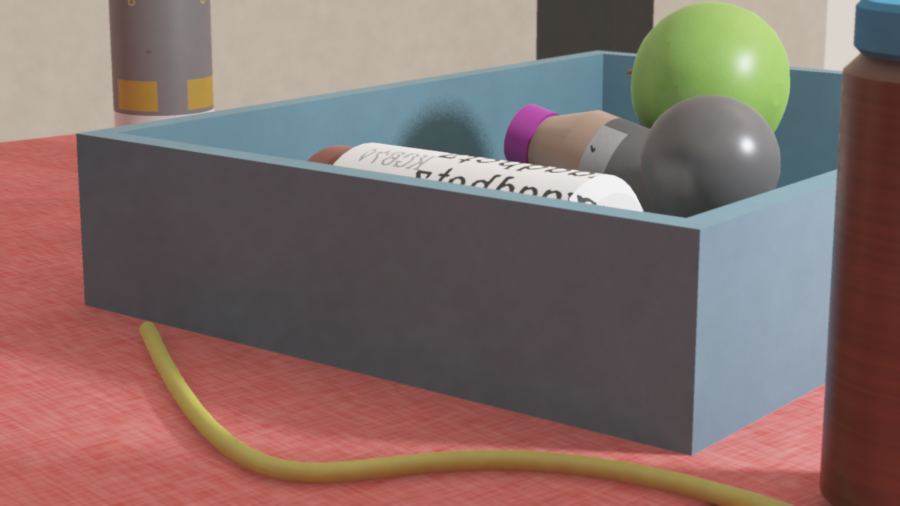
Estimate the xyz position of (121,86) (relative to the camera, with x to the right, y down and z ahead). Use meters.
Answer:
(-0.195, -0.099, 0.982)

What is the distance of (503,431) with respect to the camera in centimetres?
55.8

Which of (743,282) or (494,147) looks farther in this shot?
(494,147)

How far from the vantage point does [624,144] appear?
735mm

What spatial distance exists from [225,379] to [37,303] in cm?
14.4

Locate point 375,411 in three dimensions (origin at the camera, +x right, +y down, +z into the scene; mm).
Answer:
(-26, 55, 578)

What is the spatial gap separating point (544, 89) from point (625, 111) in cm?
6.5

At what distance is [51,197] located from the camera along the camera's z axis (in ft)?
3.097

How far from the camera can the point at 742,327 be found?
0.550m

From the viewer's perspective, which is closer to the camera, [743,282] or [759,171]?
[743,282]

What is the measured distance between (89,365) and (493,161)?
0.173 meters

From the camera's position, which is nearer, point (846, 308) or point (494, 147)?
point (846, 308)

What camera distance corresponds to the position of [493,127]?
0.911 meters

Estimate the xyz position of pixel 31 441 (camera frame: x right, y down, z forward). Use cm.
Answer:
(-13.8, 6.2, 54.7)

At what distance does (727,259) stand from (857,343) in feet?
0.267

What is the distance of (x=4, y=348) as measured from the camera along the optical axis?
0.651m

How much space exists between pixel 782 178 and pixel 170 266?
39.6cm

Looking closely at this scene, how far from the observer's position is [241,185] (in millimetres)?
641

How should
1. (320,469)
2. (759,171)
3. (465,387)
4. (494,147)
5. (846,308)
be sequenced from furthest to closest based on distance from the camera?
(494,147)
(759,171)
(465,387)
(320,469)
(846,308)

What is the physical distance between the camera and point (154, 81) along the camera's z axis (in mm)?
973

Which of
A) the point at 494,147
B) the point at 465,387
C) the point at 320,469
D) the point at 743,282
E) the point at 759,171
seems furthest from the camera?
the point at 494,147

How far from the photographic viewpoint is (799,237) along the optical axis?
57.4 cm

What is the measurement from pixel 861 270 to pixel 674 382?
96 mm
